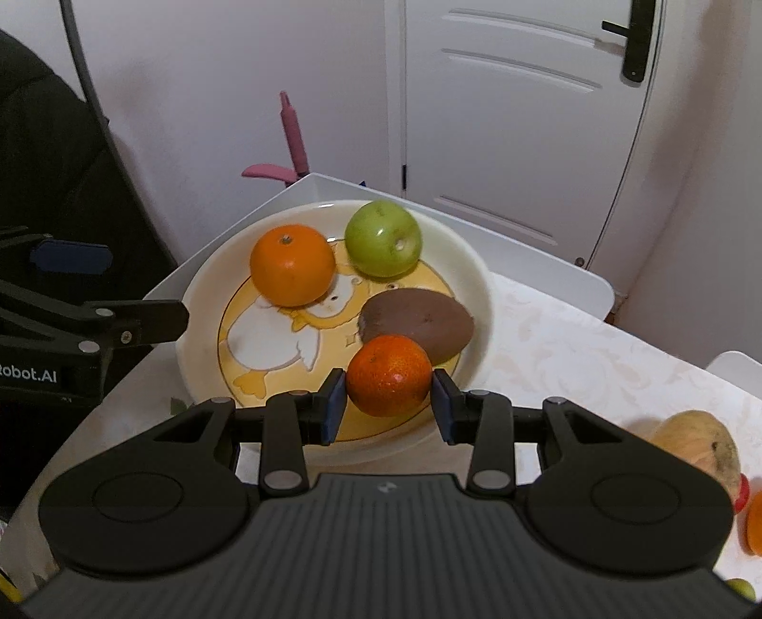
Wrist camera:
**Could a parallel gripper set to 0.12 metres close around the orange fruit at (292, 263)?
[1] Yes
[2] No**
[1]

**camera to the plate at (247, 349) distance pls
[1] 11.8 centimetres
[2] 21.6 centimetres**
[2]

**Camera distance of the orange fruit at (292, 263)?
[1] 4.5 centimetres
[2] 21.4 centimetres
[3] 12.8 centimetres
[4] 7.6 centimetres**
[2]

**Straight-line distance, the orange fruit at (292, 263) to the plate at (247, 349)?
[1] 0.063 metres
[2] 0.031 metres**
[1]

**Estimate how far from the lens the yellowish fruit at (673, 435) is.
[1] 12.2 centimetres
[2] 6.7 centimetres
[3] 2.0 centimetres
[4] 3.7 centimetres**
[1]

